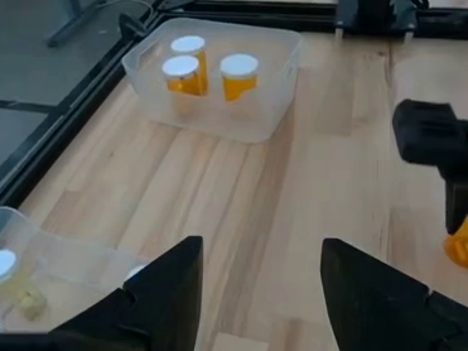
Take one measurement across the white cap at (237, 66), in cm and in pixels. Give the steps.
True span ≈ 4.4 cm
Opposite edges: (220, 66), (257, 66)
Apparent span = 257 - 220 = 37 px
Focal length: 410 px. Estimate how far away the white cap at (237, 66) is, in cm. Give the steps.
Distance = focal length * true span / apparent span = 410 * 4.4 / 37 = 48.8 cm
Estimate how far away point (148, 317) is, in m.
0.065
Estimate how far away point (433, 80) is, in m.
0.562
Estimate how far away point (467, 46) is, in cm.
61.8
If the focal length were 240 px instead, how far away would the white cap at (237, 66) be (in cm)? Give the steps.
Distance = focal length * true span / apparent span = 240 * 4.4 / 37 = 28.5 cm
